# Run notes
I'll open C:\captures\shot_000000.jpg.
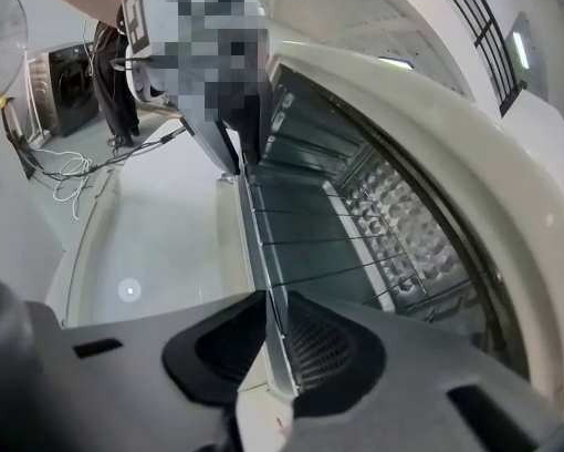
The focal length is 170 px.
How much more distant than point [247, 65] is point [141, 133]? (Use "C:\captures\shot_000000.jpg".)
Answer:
~41.9 in
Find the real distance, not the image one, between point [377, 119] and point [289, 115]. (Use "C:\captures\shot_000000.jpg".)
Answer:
~7.8 in
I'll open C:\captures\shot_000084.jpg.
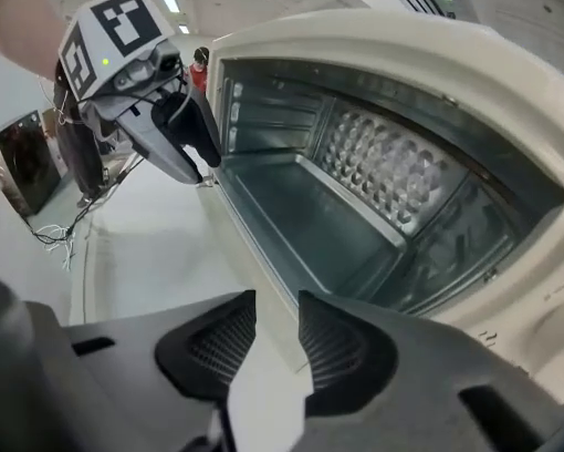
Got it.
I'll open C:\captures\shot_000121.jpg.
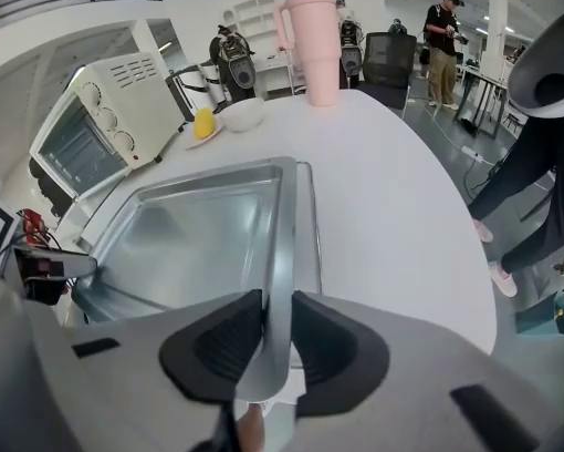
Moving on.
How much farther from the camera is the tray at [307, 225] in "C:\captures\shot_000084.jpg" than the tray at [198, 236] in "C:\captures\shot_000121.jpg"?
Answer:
2.6 in
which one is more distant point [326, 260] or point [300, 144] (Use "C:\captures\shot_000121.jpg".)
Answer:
point [300, 144]
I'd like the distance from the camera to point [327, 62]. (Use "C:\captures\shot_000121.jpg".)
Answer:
~8.9 in
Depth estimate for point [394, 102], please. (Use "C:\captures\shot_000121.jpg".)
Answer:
~37.6 in
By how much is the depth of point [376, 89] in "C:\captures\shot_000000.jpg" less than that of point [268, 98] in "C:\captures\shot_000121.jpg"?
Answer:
104.8 in
